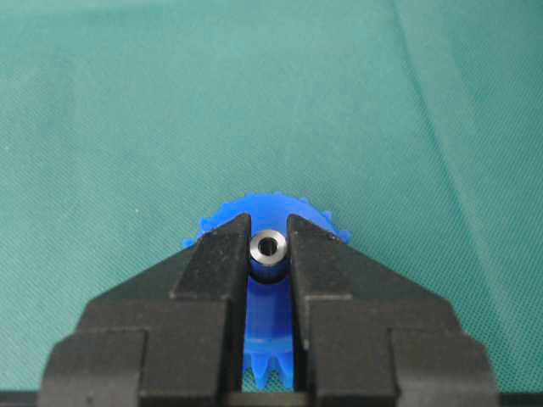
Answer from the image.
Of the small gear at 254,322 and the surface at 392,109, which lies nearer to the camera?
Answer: the small gear at 254,322
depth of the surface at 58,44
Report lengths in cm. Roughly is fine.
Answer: about 27 cm
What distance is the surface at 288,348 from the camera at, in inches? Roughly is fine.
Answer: about 6 in
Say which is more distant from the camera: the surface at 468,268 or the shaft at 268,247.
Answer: the surface at 468,268
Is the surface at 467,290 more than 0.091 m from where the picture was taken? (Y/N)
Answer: Y
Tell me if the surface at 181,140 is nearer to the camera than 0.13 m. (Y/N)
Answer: N
